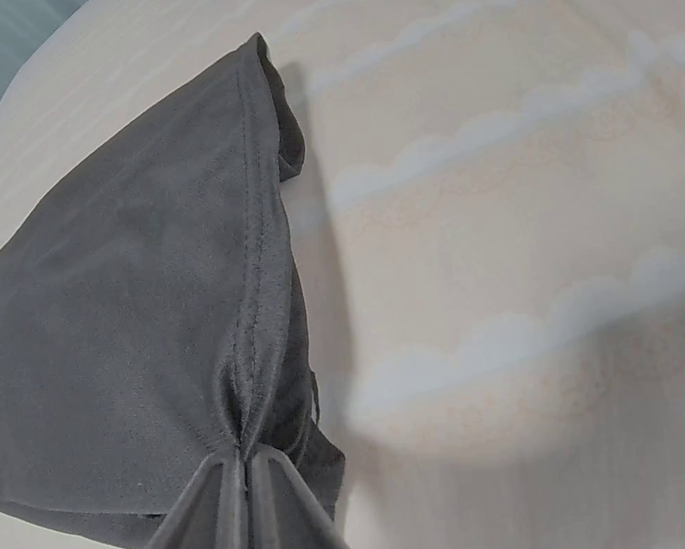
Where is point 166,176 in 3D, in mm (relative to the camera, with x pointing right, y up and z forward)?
(-86, 50, 163)

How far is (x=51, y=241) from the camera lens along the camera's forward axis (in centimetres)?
18.8

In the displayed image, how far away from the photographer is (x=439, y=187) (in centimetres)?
13.6

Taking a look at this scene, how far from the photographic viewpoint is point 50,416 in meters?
0.132

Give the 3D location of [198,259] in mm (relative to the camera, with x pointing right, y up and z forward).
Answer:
(-57, 6, 136)

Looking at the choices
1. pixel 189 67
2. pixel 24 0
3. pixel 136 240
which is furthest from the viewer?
pixel 24 0

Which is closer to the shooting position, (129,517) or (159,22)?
(129,517)

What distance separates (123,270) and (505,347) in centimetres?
15.9

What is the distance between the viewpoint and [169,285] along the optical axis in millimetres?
136

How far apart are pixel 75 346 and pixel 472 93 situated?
0.712ft

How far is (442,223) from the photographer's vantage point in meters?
0.130

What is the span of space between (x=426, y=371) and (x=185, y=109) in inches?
6.93

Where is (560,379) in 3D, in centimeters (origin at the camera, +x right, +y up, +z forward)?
(6.3, -2.9, 9.9)

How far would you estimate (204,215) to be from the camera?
14.5cm

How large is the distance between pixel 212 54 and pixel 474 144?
0.709ft

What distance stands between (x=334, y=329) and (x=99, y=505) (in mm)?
117

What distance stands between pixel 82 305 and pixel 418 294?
0.521 ft

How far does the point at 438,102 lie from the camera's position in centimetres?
15.1

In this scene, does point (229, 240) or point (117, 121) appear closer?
point (229, 240)

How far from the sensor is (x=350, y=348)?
0.404ft

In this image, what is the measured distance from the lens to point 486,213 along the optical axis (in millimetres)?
126

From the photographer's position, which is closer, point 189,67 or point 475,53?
point 475,53

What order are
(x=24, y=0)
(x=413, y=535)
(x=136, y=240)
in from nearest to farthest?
(x=413, y=535) → (x=136, y=240) → (x=24, y=0)
